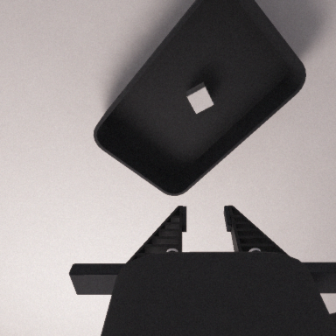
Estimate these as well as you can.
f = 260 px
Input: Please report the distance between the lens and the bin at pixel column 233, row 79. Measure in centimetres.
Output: 33 cm
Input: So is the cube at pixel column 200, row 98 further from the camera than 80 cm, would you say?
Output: No
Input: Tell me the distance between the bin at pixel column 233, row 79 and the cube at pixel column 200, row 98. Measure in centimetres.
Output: 5 cm
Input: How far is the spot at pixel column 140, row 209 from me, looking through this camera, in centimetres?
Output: 45 cm
